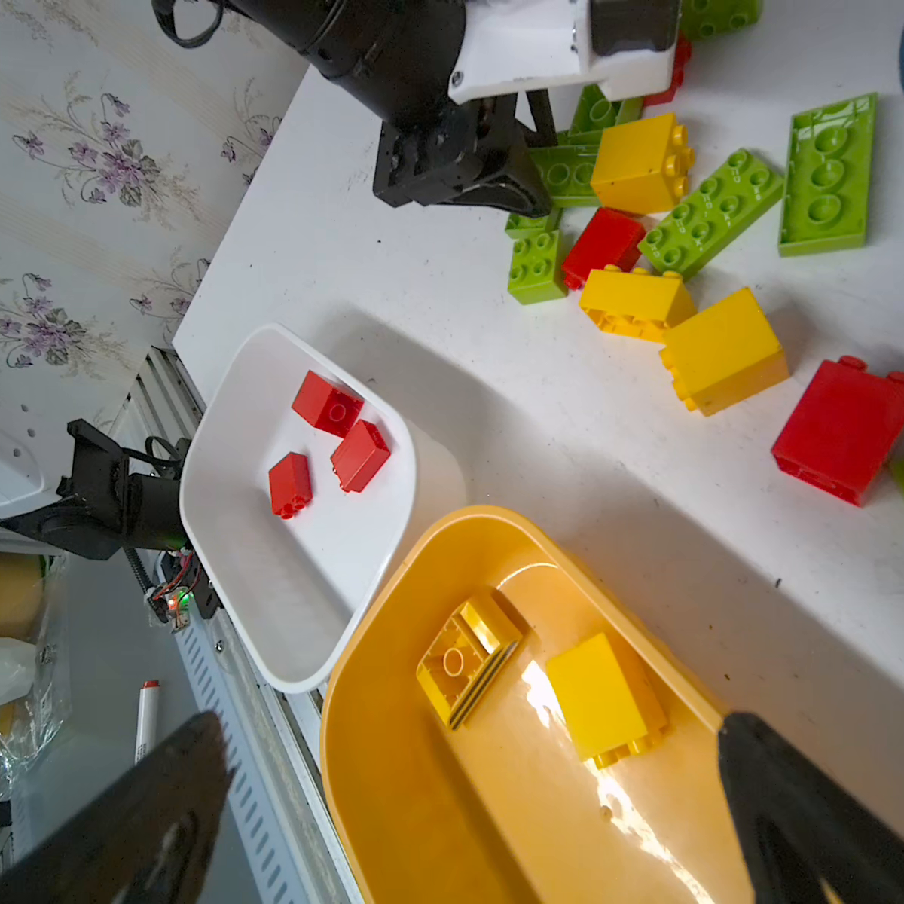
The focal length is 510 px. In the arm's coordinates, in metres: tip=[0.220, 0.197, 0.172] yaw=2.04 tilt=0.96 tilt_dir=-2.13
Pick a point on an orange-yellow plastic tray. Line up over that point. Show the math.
Orange-yellow plastic tray: at (471, 814)
Spot straight below the gripper: (688, 671)
Offset right in the image ≈ -0.115 m
Offset up in the image ≈ -0.070 m
Image right, in the arm's axes = (cos(yaw), sin(yaw)) = (cos(2.04), sin(2.04)) = (-0.452, 0.892)
Image up, in the arm's axes = (-sin(yaw), cos(yaw)) = (-0.892, -0.452)
Move = offset right × image right + offset up × image up = -0.115 × (-0.452, 0.892) + (-0.070) × (-0.892, -0.452) = (0.114, -0.071) m
Goal = tip + move = (0.220, 0.197) + (0.114, -0.071) = (0.334, 0.126) m
Length of the move = √(0.114² + (-0.071)²) = 0.134 m
Already lined up (within 0.02 m)? 0.134 ≥ 0.02, so no
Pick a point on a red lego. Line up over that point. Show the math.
Red lego: at (853, 412)
Spot straight below the gripper: (688, 671)
Offset right in the image ≈ 0.076 m
Offset up in the image ≈ 0.085 m
Image right, in the arm's axes = (cos(yaw), sin(yaw)) = (cos(2.04), sin(2.04)) = (-0.452, 0.892)
Image up, in the arm's axes = (-sin(yaw), cos(yaw)) = (-0.892, -0.452)
Move = offset right × image right + offset up × image up = 0.076 × (-0.452, 0.892) + 0.085 × (-0.892, -0.452) = (-0.110, 0.029) m
Goal = tip + move = (0.220, 0.197) + (-0.110, 0.029) = (0.110, 0.226) m
Length of the move = √((-0.110)² + 0.029²) = 0.114 m
Already lined up (within 0.02 m)? 0.114 ≥ 0.02, so no
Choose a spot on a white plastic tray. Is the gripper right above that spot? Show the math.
White plastic tray: at (300, 572)
Spot straight below the gripper: (688, 671)
Offset right in the image ≈ -0.271 m
Offset up in the image ≈ 0.053 m
Image right, in the arm's axes = (cos(yaw), sin(yaw)) = (cos(2.04), sin(2.04)) = (-0.452, 0.892)
Image up, in the arm's axes = (-sin(yaw), cos(yaw)) = (-0.892, -0.452)
Move = offset right × image right + offset up × image up = -0.271 × (-0.452, 0.892) + 0.053 × (-0.892, -0.452) = (0.075, -0.266) m
Goal = tip + move = (0.220, 0.197) + (0.075, -0.266) = (0.295, -0.069) m
Length of the move = √(0.075² + (-0.266)²) = 0.276 m
Lined up (within 0.02 m)? 0.276 ≥ 0.02, so no
